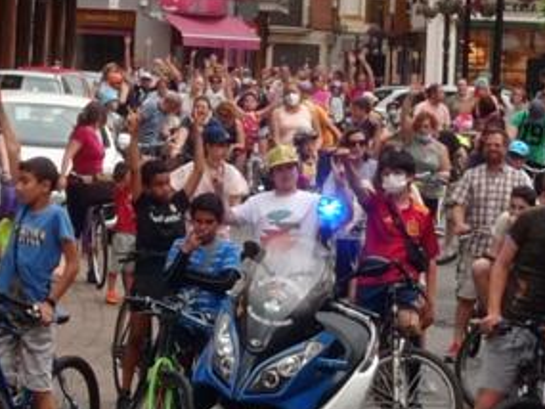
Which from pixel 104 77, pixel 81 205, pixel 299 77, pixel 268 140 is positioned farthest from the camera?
pixel 299 77

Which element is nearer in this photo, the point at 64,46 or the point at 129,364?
the point at 129,364

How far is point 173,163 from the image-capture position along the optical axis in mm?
19539

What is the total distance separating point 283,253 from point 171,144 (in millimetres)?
13347

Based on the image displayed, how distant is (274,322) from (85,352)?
6.26m

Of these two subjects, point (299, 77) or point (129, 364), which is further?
point (299, 77)

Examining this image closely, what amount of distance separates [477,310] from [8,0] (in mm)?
37993

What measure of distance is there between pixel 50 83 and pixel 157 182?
22.2 meters

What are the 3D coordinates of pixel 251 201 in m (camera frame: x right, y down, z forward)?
(-0.12, -0.02, 14.02)

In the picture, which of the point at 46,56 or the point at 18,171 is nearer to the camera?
the point at 18,171

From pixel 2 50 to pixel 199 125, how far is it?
31141mm

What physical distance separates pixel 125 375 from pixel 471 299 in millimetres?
2982

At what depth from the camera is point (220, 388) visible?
36.6ft

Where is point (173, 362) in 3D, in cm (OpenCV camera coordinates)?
(-50, 80, 1253)

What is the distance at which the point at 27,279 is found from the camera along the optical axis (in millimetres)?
12104

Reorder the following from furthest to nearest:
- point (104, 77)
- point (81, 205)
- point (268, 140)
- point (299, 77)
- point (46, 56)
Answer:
point (46, 56)
point (299, 77)
point (104, 77)
point (268, 140)
point (81, 205)

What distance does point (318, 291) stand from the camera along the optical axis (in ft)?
38.0

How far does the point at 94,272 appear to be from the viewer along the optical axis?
22.0m

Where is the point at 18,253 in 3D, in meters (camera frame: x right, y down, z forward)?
(-1.24, 0.24, 12.14)

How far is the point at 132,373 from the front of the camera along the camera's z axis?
1427 cm

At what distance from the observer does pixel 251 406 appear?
437 inches

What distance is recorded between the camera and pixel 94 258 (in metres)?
22.1

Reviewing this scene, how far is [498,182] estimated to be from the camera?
16706mm
